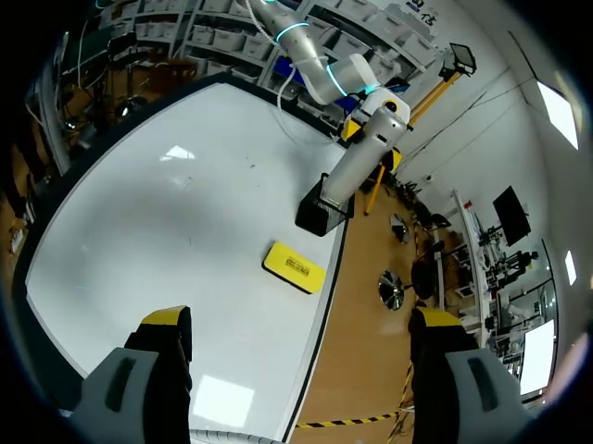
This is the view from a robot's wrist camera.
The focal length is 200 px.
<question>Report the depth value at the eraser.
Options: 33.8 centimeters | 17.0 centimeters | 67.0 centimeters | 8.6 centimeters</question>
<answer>33.8 centimeters</answer>
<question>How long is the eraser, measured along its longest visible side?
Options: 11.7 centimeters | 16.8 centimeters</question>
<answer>11.7 centimeters</answer>
